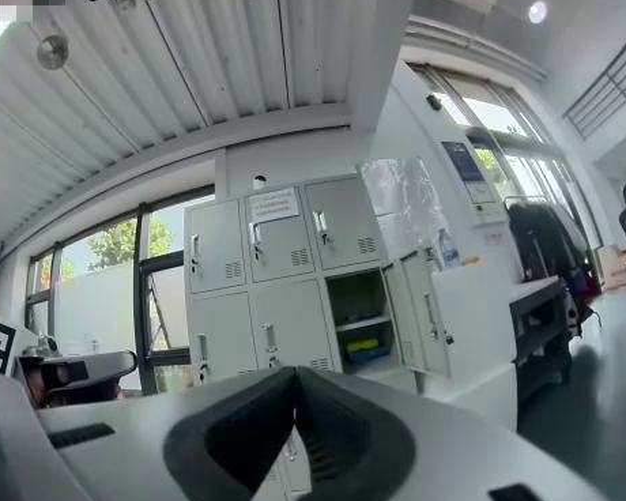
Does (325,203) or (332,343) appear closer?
(332,343)

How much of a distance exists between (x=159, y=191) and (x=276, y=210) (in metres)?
1.557

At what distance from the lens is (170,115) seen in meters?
1.311

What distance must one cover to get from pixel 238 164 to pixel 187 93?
2.337 feet

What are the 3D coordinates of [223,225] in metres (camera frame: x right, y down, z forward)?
(-0.410, -0.121, 0.895)

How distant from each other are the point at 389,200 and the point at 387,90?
3.442ft

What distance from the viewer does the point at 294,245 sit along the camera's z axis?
86.9 centimetres

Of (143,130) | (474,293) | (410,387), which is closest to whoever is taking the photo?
(410,387)

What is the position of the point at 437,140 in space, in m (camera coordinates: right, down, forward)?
(1.194, -1.050, 1.715)

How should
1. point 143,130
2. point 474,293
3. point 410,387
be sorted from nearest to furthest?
point 410,387
point 474,293
point 143,130

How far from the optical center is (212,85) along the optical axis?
4.034ft

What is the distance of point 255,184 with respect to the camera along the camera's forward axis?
1.004 metres

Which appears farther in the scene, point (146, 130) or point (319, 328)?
point (146, 130)

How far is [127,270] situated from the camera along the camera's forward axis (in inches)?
62.24

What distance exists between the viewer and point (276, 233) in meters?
0.885

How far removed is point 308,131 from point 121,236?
7.222ft

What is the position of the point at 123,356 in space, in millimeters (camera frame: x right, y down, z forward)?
(-197, 108, 146)

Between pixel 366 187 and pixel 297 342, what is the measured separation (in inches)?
30.29

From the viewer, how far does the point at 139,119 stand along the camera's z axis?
1.223 meters

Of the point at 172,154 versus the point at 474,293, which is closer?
the point at 474,293

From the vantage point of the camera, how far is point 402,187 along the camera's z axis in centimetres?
104.2

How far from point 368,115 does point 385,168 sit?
82.6cm

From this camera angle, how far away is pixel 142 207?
1.676m
